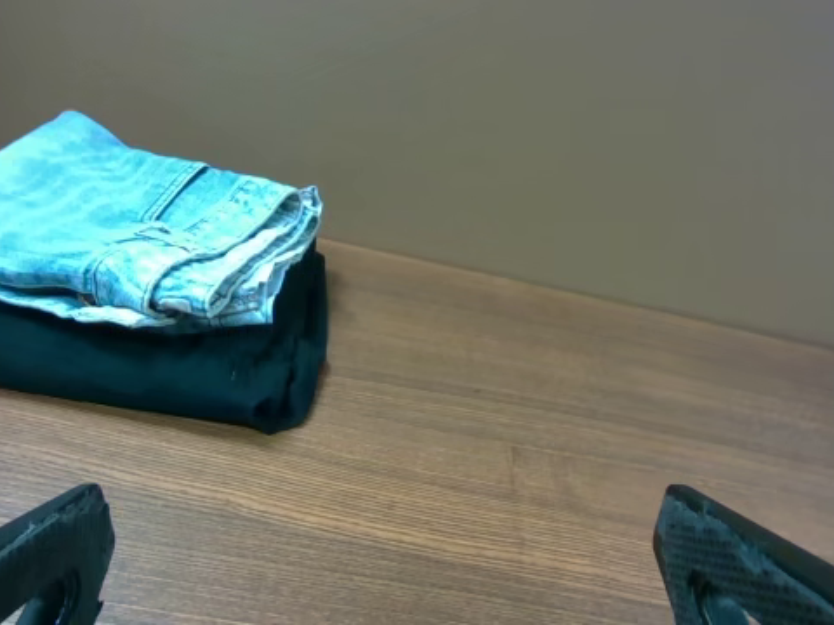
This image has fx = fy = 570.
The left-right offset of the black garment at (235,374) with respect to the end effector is 9 cm left.
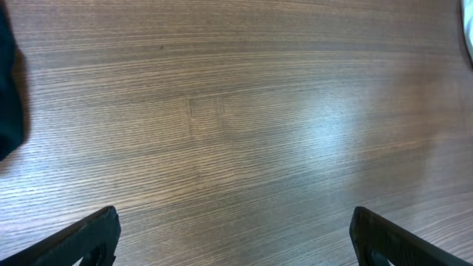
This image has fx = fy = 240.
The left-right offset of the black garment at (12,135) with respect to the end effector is 18 cm left.
